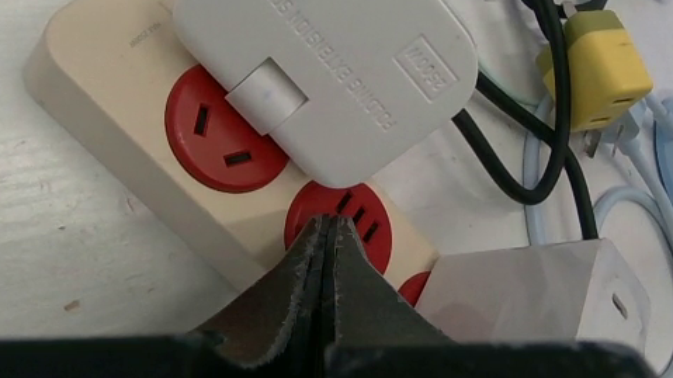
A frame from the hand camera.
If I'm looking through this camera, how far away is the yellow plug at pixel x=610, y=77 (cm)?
24.0 cm
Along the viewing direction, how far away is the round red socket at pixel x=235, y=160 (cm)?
14.1 cm
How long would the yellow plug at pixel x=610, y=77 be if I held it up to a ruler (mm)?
51 mm
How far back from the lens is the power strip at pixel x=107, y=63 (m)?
0.130 m
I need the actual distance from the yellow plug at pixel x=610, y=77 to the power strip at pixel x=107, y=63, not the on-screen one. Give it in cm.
20.3 cm
